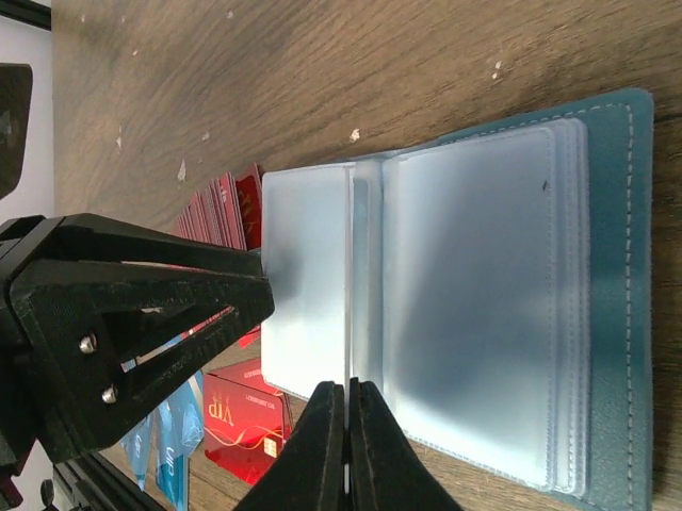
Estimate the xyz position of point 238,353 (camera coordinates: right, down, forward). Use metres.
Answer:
(-0.059, 0.058, 0.244)

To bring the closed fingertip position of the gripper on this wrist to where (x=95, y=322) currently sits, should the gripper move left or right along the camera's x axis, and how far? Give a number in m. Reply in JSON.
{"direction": "left", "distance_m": 0.081}

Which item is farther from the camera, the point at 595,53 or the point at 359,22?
the point at 359,22

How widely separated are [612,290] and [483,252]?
0.033 m

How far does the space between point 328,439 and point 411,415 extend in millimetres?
81

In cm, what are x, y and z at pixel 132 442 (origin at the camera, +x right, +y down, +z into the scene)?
(-19.1, 17.4, 38.2)

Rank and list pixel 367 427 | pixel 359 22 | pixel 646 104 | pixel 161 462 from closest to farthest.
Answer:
pixel 367 427
pixel 646 104
pixel 359 22
pixel 161 462

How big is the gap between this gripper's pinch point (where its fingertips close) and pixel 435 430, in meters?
0.053

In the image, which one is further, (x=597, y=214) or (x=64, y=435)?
(x=64, y=435)

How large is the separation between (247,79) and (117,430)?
7.44 inches

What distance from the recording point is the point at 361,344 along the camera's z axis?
151 mm

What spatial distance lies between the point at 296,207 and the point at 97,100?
0.439 meters

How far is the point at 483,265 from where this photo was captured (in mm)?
119

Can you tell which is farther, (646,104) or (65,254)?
(65,254)

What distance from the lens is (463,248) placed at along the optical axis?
12.4 centimetres

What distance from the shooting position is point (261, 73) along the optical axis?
8.90 inches

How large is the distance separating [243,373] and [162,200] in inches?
6.64

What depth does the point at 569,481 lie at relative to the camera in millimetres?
104

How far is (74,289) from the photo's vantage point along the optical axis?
0.402 ft

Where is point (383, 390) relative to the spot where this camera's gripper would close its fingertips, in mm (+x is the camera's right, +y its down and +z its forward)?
(14, 14, 55)

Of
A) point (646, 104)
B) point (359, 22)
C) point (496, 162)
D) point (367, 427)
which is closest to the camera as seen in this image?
point (367, 427)

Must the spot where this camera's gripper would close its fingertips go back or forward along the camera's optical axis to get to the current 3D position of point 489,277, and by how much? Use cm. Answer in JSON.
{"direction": "forward", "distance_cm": 2.3}

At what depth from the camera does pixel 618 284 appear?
0.098 metres

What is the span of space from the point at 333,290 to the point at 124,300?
0.071m

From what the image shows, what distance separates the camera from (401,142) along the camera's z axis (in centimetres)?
15.6

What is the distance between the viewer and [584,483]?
10.2cm

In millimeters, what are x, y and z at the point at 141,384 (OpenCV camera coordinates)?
(-71, 46, 148)
